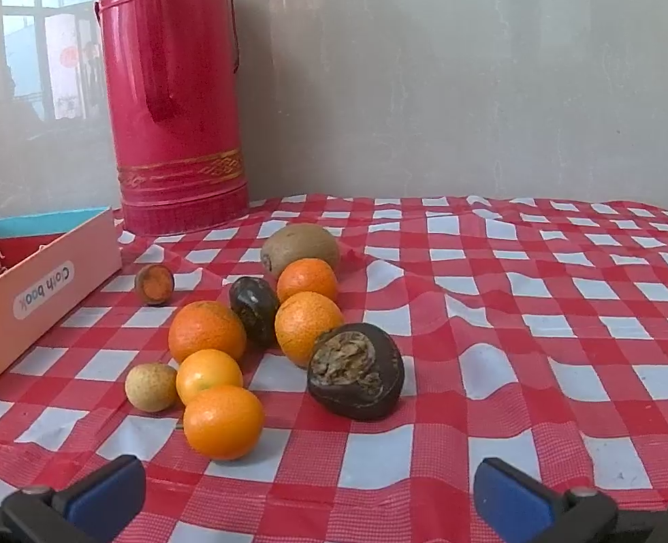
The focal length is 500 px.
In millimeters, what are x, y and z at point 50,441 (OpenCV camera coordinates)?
(-141, 80, 212)

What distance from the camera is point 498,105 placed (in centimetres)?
58.7

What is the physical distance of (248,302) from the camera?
275 millimetres

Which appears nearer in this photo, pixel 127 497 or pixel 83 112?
pixel 127 497

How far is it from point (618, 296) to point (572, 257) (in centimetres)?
8.4

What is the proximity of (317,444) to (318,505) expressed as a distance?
37mm

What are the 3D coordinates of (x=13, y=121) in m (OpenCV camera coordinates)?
(-0.491, -0.252, 0.656)

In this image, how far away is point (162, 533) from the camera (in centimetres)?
16.0

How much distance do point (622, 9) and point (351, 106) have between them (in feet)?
1.273

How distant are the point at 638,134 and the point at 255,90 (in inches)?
19.76

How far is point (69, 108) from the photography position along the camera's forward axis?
64.2 cm

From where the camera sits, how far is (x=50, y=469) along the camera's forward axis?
19.2cm

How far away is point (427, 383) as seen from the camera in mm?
247

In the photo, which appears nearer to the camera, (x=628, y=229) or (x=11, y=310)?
(x=11, y=310)

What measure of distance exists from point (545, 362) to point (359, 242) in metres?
0.232

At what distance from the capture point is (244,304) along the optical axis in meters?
0.275

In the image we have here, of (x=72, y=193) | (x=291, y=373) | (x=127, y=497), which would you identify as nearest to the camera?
(x=127, y=497)

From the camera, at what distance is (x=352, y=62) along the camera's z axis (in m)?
0.590

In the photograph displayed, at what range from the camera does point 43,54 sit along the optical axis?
0.616 metres

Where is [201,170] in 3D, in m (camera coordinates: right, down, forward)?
(-0.138, -0.108, 0.516)

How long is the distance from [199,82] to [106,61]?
0.112 metres

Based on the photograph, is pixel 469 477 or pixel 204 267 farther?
pixel 204 267

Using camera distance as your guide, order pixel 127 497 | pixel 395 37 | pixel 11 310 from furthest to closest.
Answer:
pixel 395 37
pixel 11 310
pixel 127 497
